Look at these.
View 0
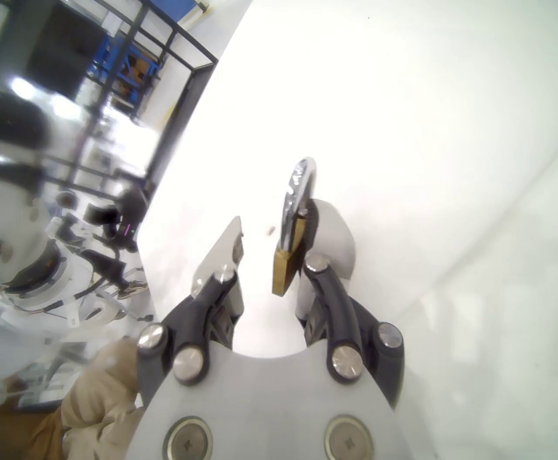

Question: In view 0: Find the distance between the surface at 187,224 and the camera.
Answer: 0.303 metres

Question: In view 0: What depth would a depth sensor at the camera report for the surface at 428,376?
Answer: 0.098 metres

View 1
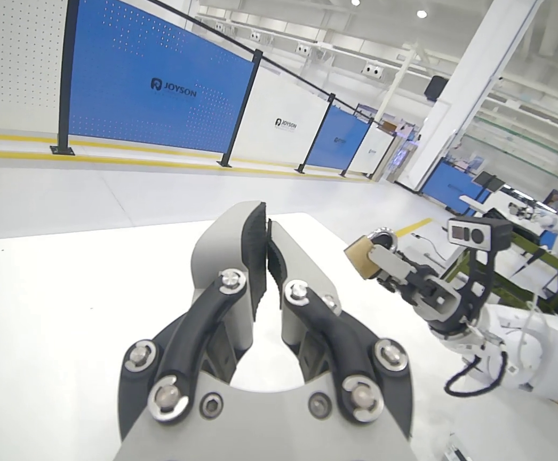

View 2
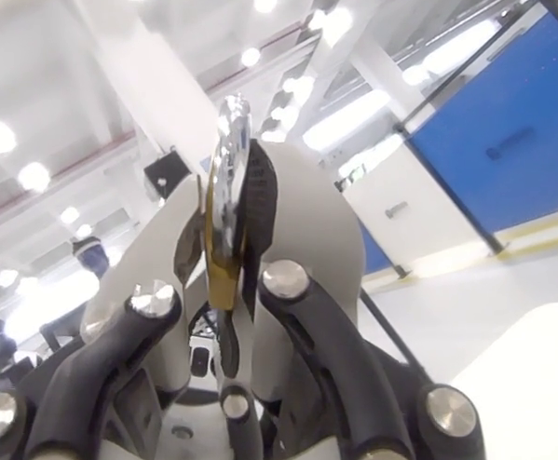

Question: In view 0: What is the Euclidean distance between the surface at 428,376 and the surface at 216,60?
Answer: 1.117 metres

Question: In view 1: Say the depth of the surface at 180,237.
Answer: 0.516 metres

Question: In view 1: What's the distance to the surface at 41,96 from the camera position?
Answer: 1.449 metres

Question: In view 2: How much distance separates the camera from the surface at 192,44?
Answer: 3.989 metres

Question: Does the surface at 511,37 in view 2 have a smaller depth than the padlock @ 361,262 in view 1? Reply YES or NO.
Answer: NO

